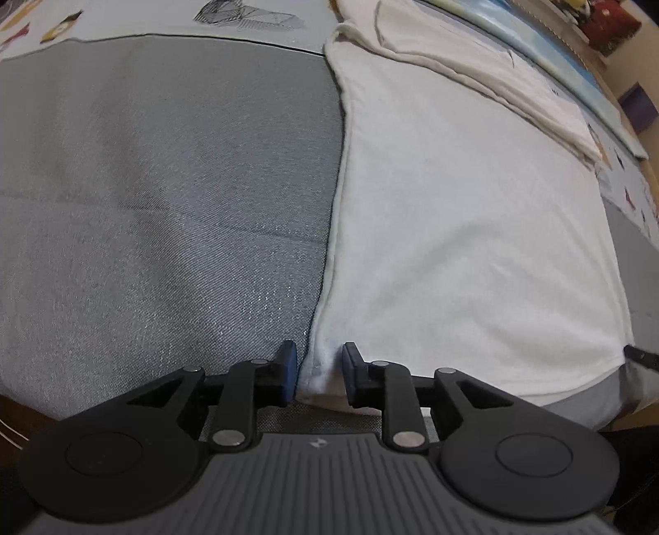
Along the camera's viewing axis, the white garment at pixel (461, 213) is 22.7 centimeters out.
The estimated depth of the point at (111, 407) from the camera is 6.1 centimeters.
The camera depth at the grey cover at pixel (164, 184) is 17.3 centimeters.
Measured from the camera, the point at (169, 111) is 18.8 centimeters away.
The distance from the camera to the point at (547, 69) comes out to 44.1 centimeters.
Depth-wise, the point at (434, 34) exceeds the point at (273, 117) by 11.7 centimeters.
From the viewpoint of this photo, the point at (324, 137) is 21.3 centimeters away.
